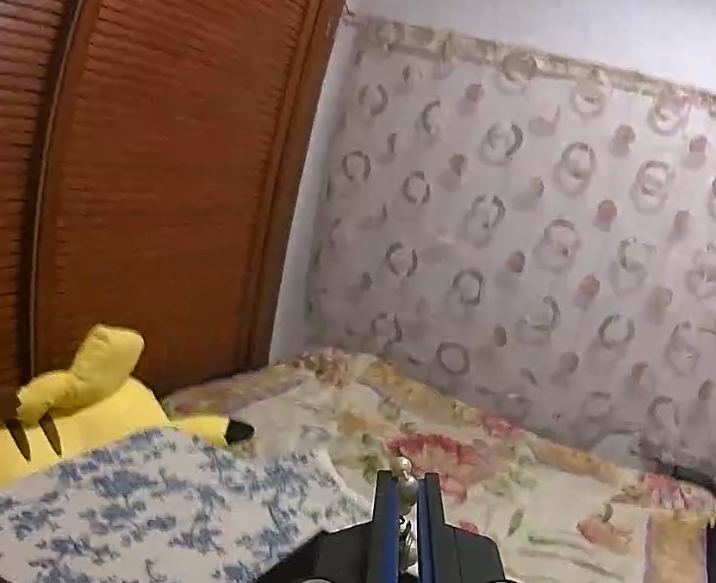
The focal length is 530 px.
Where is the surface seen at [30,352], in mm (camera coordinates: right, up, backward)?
(-665, -100, -923)

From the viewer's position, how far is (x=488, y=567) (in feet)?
0.265

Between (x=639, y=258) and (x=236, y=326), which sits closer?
(x=236, y=326)

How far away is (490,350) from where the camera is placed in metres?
2.206

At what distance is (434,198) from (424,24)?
2.772 feet

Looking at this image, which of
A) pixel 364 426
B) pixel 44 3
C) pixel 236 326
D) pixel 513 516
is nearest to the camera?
pixel 44 3

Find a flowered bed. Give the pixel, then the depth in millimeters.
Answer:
[495, 467], 1262 millimeters

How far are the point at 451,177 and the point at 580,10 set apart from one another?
0.961 meters

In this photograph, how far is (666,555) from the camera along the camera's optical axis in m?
0.926

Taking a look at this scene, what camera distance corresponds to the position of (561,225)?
6.707 ft

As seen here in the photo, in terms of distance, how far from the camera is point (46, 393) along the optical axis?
67.2cm

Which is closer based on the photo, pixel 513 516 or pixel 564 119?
pixel 513 516

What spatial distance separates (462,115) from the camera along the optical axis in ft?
7.174

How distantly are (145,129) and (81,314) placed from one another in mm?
404

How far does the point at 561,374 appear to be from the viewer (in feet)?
6.814

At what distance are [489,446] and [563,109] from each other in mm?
1431

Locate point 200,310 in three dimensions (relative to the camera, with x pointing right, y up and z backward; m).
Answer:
(-0.417, -0.044, -1.364)

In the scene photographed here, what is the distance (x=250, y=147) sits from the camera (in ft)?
4.467
